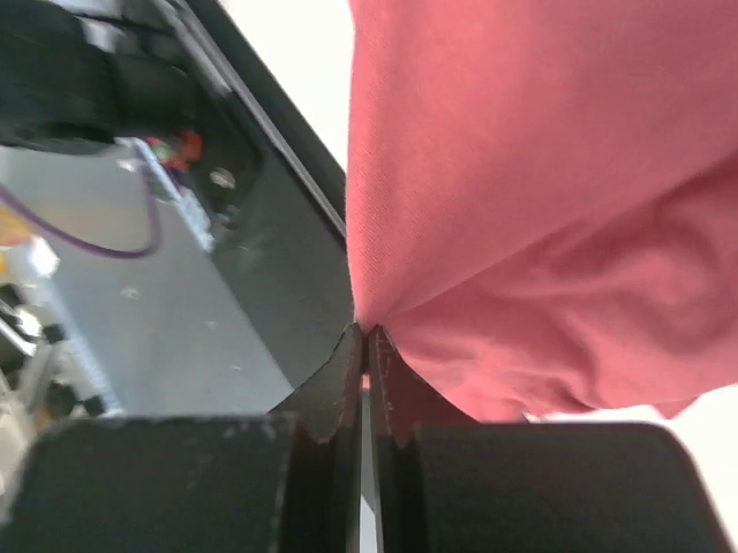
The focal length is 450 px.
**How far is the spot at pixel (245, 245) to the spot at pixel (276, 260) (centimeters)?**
Looks like 3.5 centimeters.

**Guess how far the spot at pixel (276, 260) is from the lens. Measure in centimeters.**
35.0 centimeters, roughly.

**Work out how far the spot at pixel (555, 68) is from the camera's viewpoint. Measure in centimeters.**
The depth is 17.7 centimeters.

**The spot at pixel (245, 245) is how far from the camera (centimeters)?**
I'd say 36.5 centimeters.

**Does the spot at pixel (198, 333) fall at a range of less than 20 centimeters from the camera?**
no

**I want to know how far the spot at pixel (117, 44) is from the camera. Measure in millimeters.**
Somewhere near 320 millimeters.

